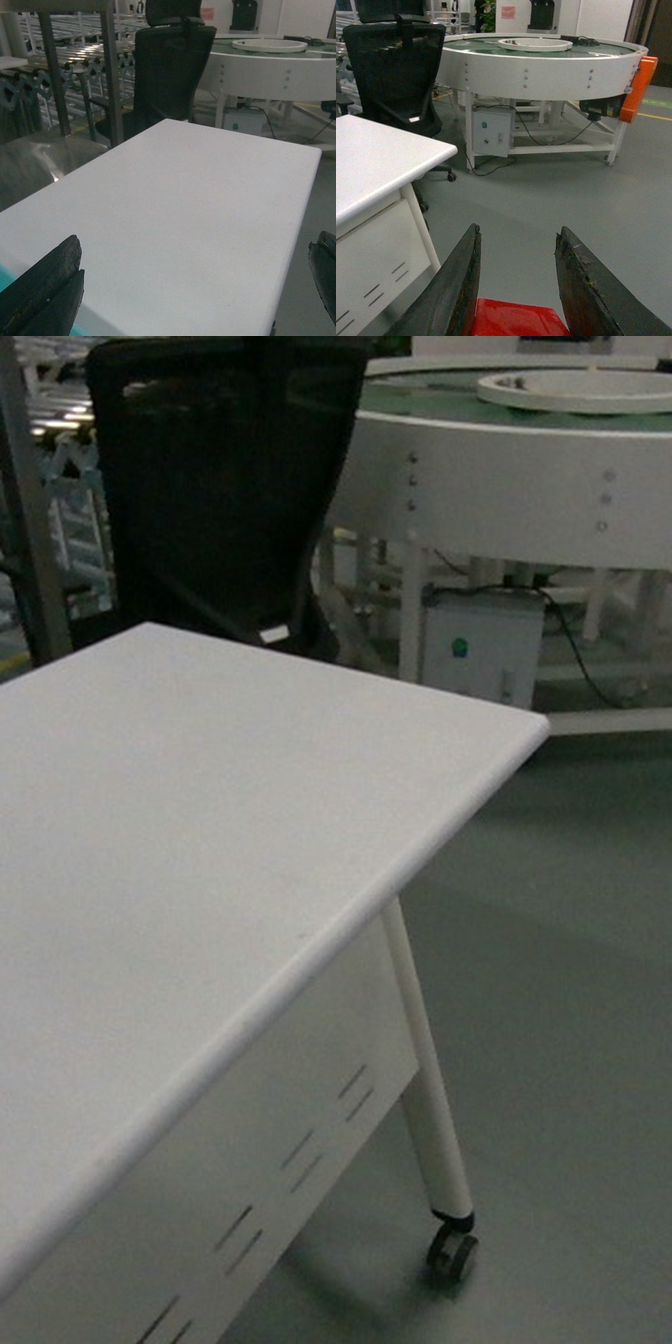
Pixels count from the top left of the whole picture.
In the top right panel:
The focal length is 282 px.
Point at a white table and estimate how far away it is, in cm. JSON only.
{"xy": [338, 175], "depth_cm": 62.7}
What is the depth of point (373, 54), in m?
1.231
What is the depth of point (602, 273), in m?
0.073
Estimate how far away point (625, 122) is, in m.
2.093
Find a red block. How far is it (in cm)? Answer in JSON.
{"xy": [516, 318], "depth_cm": 8.6}
